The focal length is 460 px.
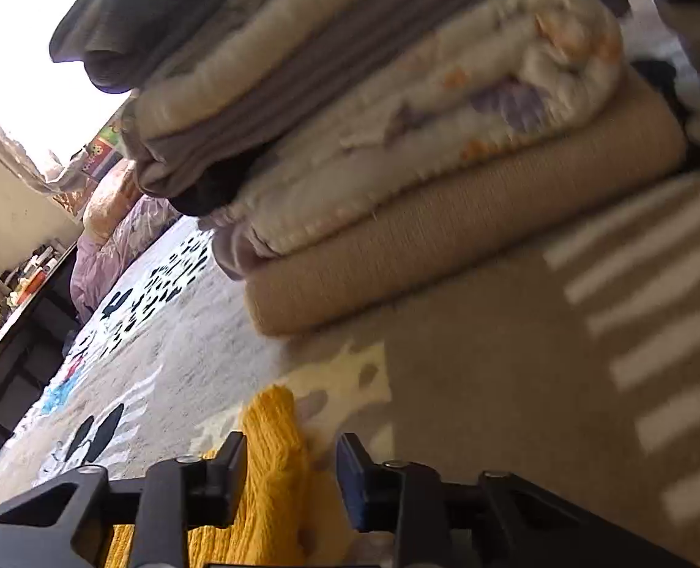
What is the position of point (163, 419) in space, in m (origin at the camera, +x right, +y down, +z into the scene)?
(-0.134, 0.097, 0.301)

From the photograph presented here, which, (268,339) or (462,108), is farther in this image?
(268,339)

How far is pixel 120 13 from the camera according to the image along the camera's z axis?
0.183m

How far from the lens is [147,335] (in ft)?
1.659

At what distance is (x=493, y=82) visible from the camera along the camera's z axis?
6.72 inches

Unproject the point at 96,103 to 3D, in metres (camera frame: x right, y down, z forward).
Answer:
(-0.922, -0.719, 1.440)

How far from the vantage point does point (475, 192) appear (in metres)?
0.192

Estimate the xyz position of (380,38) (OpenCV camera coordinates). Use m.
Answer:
(0.016, -0.106, 0.177)

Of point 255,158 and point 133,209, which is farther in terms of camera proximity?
point 133,209

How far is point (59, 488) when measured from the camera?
68 mm

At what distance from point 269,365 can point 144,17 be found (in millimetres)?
209

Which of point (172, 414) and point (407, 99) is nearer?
point (407, 99)

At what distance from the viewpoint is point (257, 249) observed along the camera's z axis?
244 mm

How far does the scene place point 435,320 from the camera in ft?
0.645

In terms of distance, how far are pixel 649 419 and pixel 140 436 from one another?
32.5cm

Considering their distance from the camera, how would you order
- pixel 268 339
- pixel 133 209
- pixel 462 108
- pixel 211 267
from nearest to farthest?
pixel 462 108 → pixel 268 339 → pixel 211 267 → pixel 133 209

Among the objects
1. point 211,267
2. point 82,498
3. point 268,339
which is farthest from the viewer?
point 211,267

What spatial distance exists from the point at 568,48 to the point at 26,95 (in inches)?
76.94

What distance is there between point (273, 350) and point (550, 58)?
216 millimetres

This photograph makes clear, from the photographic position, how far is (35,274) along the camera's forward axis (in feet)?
4.884

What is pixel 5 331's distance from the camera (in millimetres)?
1263

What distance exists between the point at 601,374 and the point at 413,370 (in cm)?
7.9

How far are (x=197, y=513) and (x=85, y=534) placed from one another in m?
0.029
